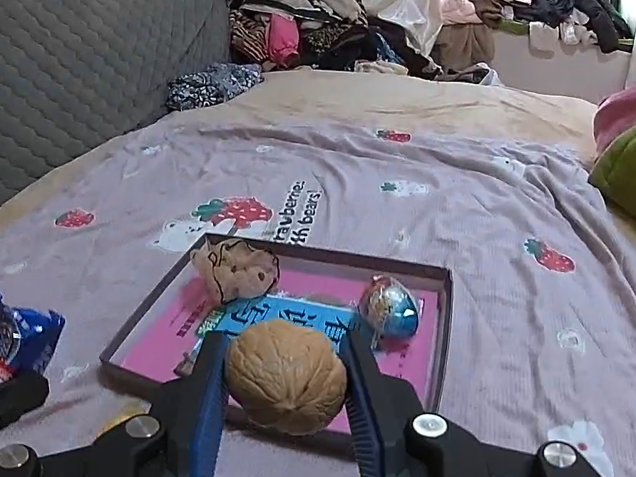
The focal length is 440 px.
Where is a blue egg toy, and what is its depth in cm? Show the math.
Location: (388, 306)
Edges: (371, 328), (409, 291)
Span in pixels = √((409 − 371)² + (328 − 291)²) = 53 px
Physical span ≈ 5.0 cm
Depth = focal length × physical span / span in pixels = 440 × 5.0 / 53 = 41.5 cm
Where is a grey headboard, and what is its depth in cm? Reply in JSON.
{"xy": [43, 74], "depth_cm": 88.1}
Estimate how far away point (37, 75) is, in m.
0.864
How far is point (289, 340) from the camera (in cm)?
10.3
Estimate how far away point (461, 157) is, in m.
0.759
